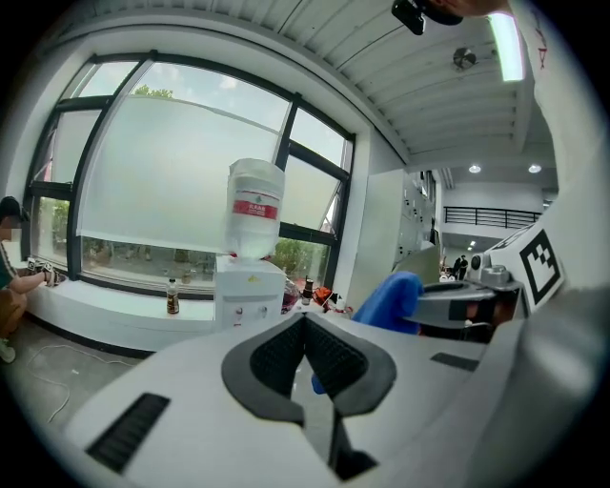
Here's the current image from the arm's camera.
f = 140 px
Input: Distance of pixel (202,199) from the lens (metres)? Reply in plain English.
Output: The camera is separated from pixel (202,199) by 0.977m.
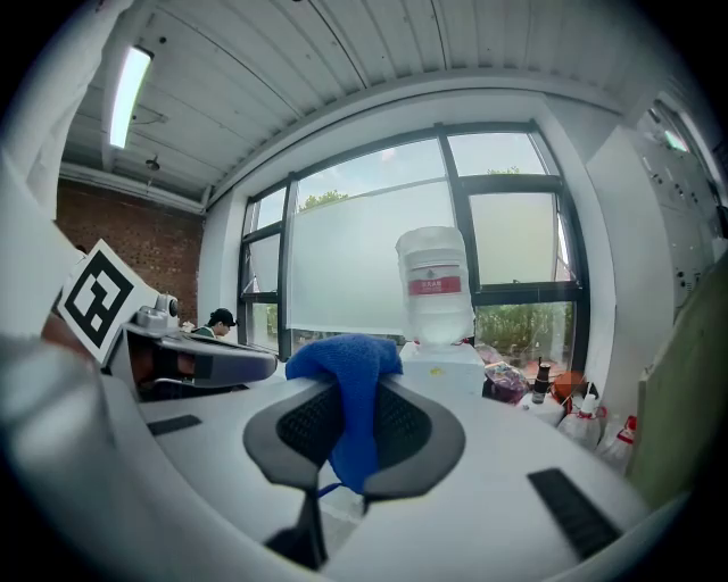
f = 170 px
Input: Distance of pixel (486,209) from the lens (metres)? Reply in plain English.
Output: The camera is separated from pixel (486,209) by 1.056m.
